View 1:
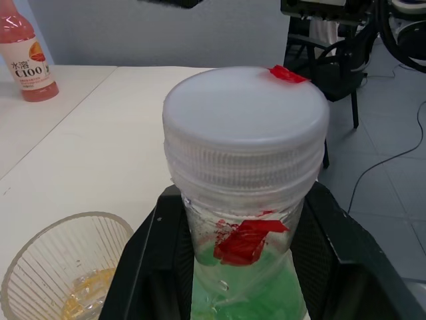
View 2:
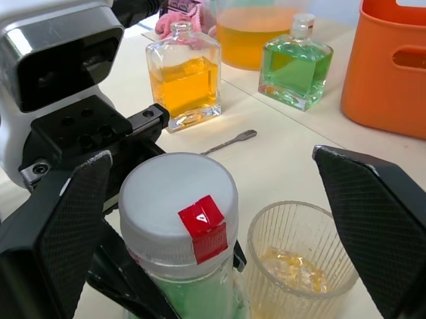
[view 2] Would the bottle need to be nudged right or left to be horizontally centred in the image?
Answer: left
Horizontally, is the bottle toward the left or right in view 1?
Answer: left
